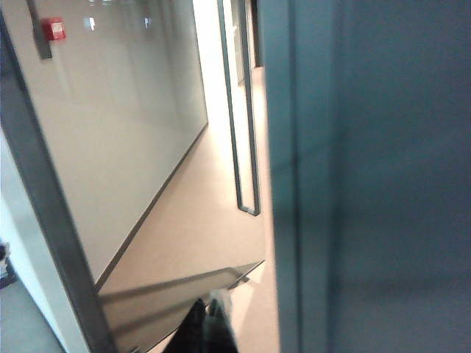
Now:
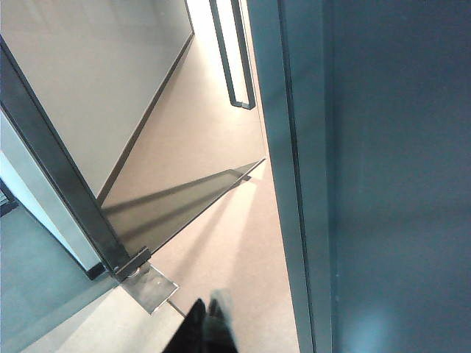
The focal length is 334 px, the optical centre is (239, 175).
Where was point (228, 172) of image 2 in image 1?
[227, 270]
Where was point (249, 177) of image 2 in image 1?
[248, 279]
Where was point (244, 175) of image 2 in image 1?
[243, 276]
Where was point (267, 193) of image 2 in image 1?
[264, 299]
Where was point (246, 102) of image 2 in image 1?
[252, 208]
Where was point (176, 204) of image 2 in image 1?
[172, 300]
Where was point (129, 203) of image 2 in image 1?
[126, 292]
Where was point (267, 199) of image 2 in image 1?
[263, 307]
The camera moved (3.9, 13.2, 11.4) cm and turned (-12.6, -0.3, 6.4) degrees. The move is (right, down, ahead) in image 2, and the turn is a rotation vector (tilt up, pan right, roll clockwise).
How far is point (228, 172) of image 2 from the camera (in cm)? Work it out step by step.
Same point in image 1: (227, 270)
Lens distortion: small
With the camera's turn undone = (227, 270) rotated by (12.6, 0.3, -6.4) degrees = (235, 195)
Parallax in y = 195 − 172 = 23 px
Pixels from centre = 195 − 175 = 20 px
Depth = (focal length × move down − pixels from centre × move ahead) ÷ parallax = (334 × 13.2 − 20 × 11.4) ÷ 23 = (4408.8 − 228) ÷ 23 = 4180.8 ÷ 23 = 181.8 cm
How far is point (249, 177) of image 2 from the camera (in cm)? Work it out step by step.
Same point in image 1: (248, 279)
Lens distortion: small
With the camera's turn undone = (248, 279) rotated by (12.6, 0.3, -6.4) degrees = (256, 201)
Parallax in y = 201 − 177 = 24 px
Pixels from centre = 201 − 175 = 26 px
Depth = (focal length × move down − pixels from centre × move ahead) ÷ parallax = (334 × 13.2 − 26 × 11.4) ÷ 24 = (4408.8 − 296.4) ÷ 24 = 4112.4 ÷ 24 = 171.3 cm
